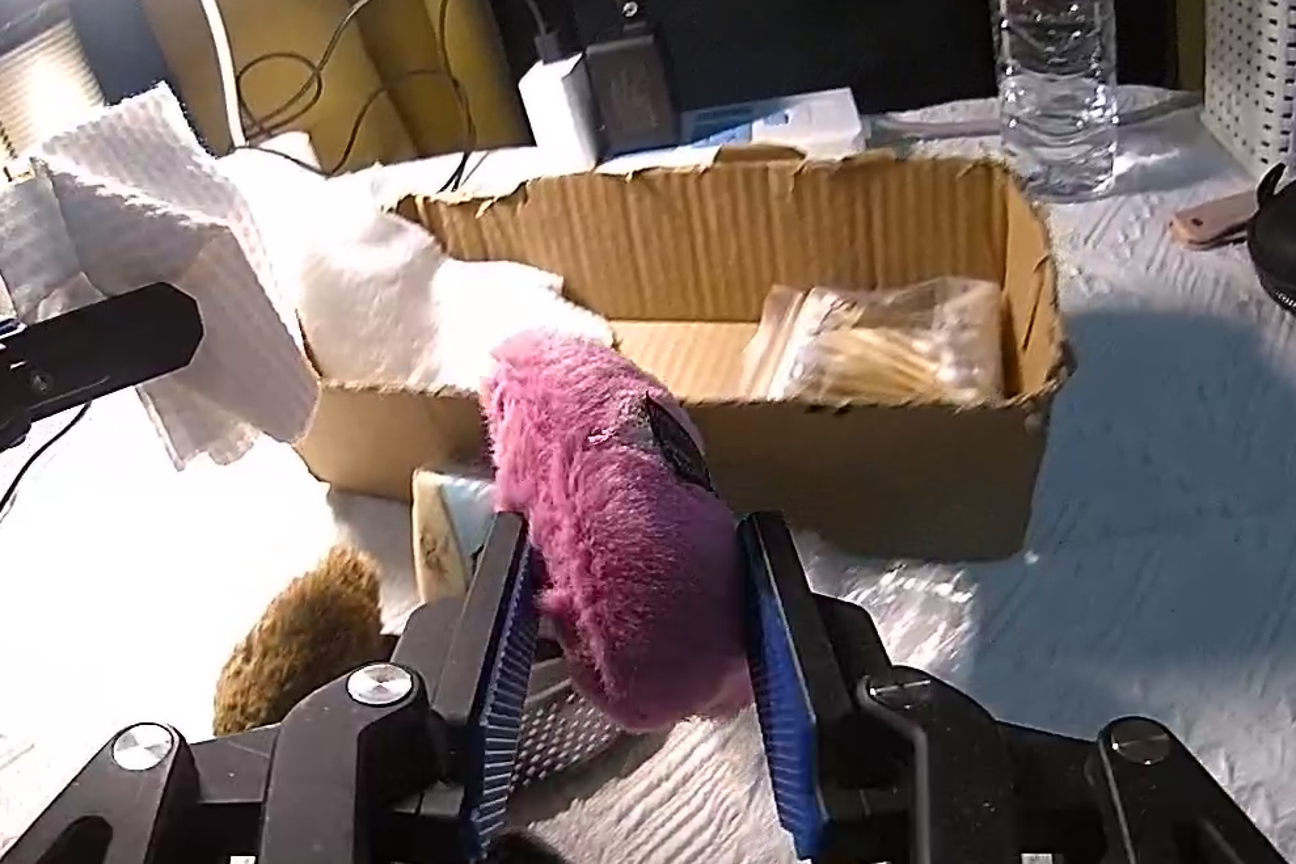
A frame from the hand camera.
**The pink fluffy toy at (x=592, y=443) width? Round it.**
1 inch

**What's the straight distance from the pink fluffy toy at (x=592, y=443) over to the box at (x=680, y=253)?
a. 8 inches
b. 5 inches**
a

